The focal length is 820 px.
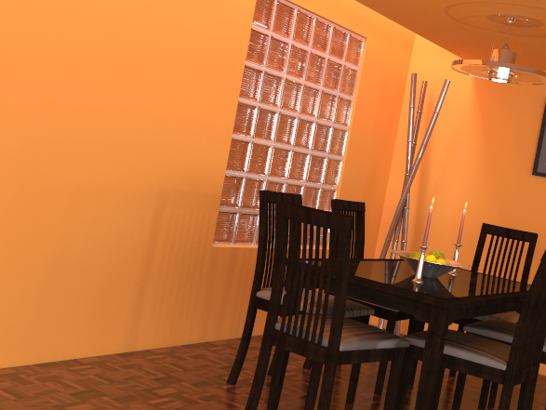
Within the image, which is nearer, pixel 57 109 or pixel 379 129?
pixel 57 109

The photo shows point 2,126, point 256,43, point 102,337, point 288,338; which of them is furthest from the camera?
point 256,43

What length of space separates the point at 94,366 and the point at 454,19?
2.21m

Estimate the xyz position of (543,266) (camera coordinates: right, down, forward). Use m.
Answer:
(0.89, 0.20, 2.69)

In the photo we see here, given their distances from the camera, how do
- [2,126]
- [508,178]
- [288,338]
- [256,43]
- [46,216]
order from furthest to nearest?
1. [508,178]
2. [256,43]
3. [46,216]
4. [2,126]
5. [288,338]

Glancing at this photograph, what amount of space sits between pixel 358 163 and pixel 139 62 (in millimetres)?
1931

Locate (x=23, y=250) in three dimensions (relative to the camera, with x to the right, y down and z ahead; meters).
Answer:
(-0.91, 0.17, 3.03)

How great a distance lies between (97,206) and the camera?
3281 mm

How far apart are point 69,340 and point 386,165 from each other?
2.58 m

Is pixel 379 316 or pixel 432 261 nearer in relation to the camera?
pixel 432 261

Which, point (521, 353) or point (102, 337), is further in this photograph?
point (102, 337)

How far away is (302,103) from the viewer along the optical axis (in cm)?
435

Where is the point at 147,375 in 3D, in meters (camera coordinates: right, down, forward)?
(-0.50, 0.67, 3.28)

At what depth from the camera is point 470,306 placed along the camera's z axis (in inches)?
109

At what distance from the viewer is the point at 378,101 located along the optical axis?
498 cm

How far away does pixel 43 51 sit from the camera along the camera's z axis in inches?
116

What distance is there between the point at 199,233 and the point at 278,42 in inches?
41.1

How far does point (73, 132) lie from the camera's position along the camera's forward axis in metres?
3.12

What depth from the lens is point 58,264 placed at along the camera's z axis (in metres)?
3.17

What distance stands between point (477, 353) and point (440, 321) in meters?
0.21

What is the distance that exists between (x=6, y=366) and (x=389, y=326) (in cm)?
158

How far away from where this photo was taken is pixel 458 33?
411cm

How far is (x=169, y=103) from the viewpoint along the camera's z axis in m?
3.51
